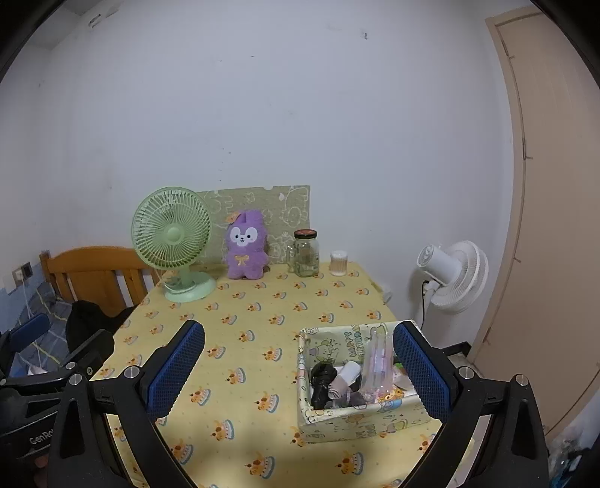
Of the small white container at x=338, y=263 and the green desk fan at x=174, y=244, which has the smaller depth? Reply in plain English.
Between the small white container at x=338, y=263 and the green desk fan at x=174, y=244, the one closer to the camera is the green desk fan.
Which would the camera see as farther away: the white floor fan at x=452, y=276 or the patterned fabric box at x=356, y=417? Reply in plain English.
Seen from the camera, of the white floor fan at x=452, y=276 and the patterned fabric box at x=356, y=417 the further one is the white floor fan.
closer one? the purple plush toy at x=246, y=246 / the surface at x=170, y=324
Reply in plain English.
Between the purple plush toy at x=246, y=246 and the surface at x=170, y=324, the one more in the foreground is the surface at x=170, y=324.
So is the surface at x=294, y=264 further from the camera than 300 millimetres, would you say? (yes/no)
yes
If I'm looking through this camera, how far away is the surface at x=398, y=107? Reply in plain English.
The surface at x=398, y=107 is at a depth of 653 millimetres.
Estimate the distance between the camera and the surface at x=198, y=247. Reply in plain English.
The scene depth at the surface at x=198, y=247 is 565 millimetres.
